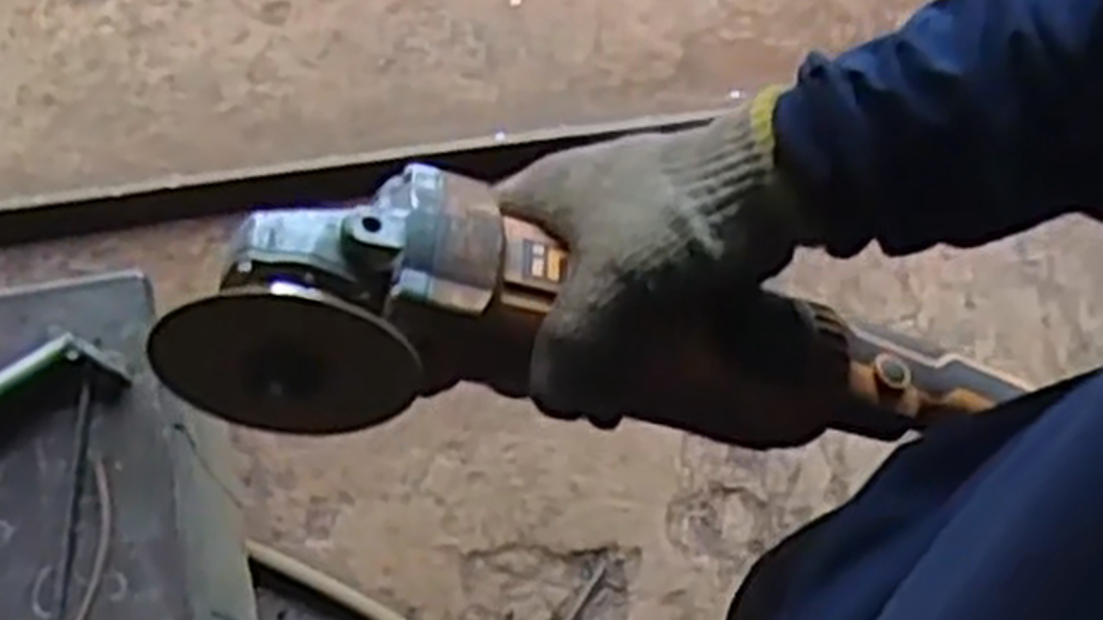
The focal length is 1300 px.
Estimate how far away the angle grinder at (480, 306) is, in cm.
50.1
